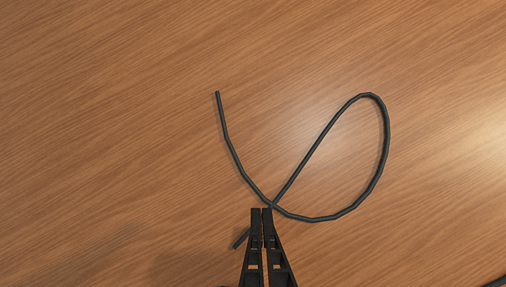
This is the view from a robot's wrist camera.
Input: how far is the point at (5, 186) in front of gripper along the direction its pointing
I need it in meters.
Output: ~0.106 meters
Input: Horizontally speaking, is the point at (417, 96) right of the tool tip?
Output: yes
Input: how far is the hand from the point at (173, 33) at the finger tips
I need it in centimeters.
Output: ~25.1 centimeters
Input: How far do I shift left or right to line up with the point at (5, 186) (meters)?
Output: left: 0.299 meters
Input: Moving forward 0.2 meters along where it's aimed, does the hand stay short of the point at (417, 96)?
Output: no
